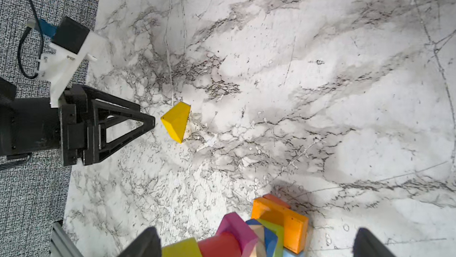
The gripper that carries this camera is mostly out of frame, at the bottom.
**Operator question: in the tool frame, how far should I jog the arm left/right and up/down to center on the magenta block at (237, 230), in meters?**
Left: 0.014 meters / down: 0.085 meters.

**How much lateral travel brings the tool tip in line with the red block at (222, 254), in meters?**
Left: 0.024 meters.

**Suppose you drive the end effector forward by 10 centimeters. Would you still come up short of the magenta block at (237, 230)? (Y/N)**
N.

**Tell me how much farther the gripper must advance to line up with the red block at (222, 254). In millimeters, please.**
49 millimeters.

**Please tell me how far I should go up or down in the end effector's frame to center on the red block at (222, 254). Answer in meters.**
Down: 0.081 meters.

